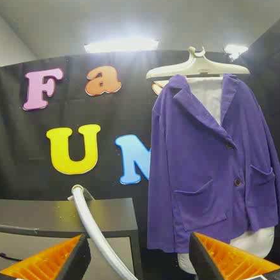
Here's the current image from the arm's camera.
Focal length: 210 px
Q1. Can you tell if the surface at (91, 25) is more than 3.4 metres away from the camera?
A1. No

Q2. Is the surface at (255, 20) more in the foreground than the purple jacket at (211, 165)?
A2. No

Q3. Can you measure the surface at (226, 8) to the purple jacket at (211, 165)? Round it.
A3. Approximately 2.4 metres

Q4. Of the two, the surface at (260, 165) and the surface at (25, 46), which is closest to the camera?
A4. The surface at (260, 165)

Q5. For this image, determine the depth of the surface at (140, 73). Round it.
A5. Approximately 1.2 metres

Q6. Depth reading at the surface at (226, 8)? Round it.
A6. Approximately 1.8 metres

